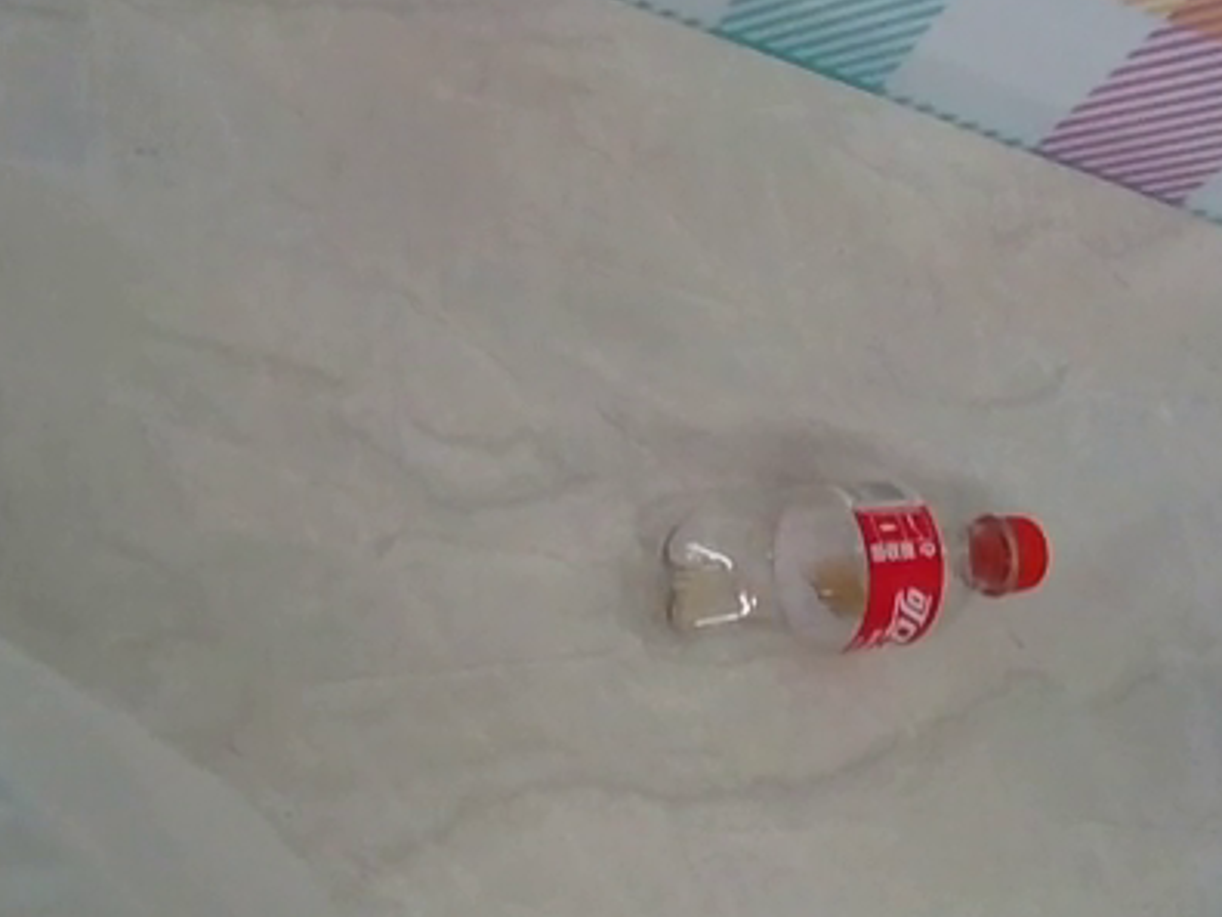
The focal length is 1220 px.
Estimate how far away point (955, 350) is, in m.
0.53
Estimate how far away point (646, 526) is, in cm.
46.1
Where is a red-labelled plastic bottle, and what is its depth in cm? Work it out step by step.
Location: (834, 566)
Edges: (668, 577), (1047, 556)
Apparent span = √((1047 - 668)² + (577 - 556)²) = 380 px
True span ≈ 14.3 cm
Depth = focal length × true span / apparent span = 1220 × 14.3 / 380 = 45.9 cm
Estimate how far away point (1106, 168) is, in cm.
60.8
